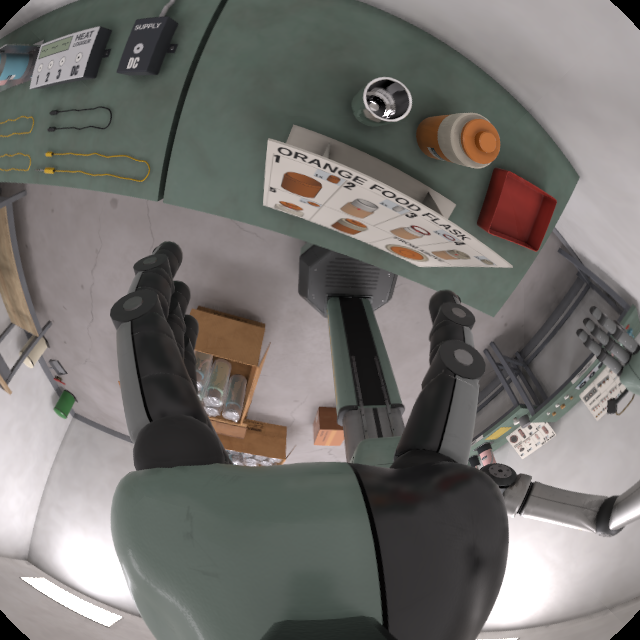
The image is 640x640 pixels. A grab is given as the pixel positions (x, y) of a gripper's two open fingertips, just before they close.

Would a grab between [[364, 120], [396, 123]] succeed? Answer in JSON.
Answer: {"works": false, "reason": "finger_hits_object"}

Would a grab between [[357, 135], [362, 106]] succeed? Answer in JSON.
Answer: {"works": false, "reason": "finger_hits_object"}

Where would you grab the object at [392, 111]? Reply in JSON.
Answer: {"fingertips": [[355, 92], [379, 126]]}

